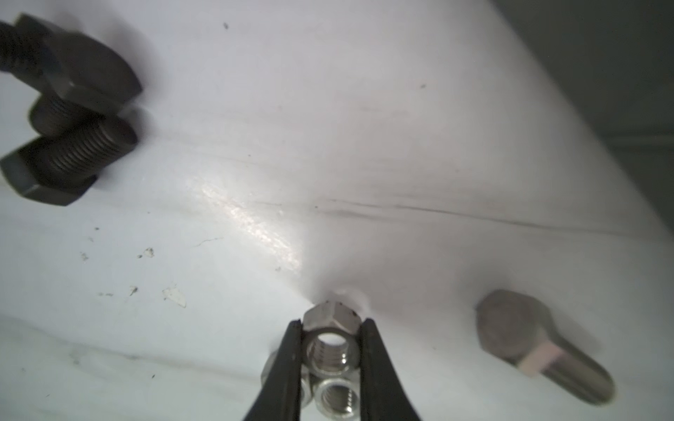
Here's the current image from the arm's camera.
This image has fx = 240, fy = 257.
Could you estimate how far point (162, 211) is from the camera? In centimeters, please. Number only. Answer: 10.5
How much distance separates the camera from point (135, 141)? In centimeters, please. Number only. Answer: 9.3
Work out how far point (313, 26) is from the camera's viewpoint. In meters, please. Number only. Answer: 0.083
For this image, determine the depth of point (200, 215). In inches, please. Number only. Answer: 4.1
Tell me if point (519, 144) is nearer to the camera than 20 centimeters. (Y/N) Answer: Y
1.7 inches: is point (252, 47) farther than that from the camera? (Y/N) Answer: Y
